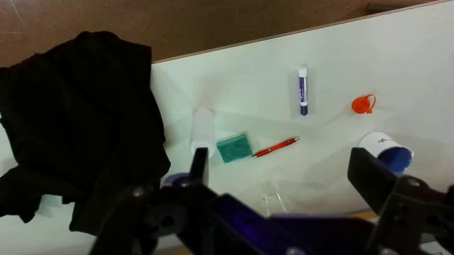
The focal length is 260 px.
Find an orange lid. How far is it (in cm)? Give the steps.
Position in the image: (361, 105)
Opposite edges: (363, 95), (363, 113)
Span in the image = 113 - 95 = 18 px
Actual span ≈ 4.5 cm
Depth = focal length · actual span / span in the image = 260 · 4.5 / 18 = 65.0 cm
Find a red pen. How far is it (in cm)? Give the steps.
Position in the image: (275, 147)
Opposite edges: (252, 157), (298, 137)
Span in the image = √((298 - 252)² + (157 - 137)²) = 50 px
Actual span ≈ 13.5 cm
Depth = focal length · actual span / span in the image = 260 · 13.5 / 50 = 70.2 cm
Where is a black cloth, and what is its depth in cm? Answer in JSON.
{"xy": [81, 131], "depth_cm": 58.1}
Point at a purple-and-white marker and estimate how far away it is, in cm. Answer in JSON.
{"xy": [303, 91], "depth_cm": 61.8}
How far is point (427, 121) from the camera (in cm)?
69.4
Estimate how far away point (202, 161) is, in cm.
13.7
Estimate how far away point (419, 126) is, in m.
0.699
